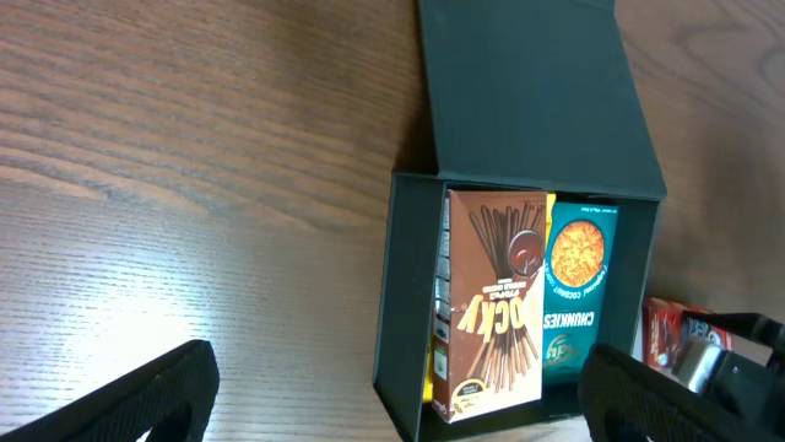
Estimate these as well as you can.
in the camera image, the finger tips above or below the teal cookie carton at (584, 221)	below
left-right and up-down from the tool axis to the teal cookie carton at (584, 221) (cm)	right by 15.8, down by 7.4
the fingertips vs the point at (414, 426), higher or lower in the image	higher
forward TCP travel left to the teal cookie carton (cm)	22.9
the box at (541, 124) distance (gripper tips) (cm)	23.4
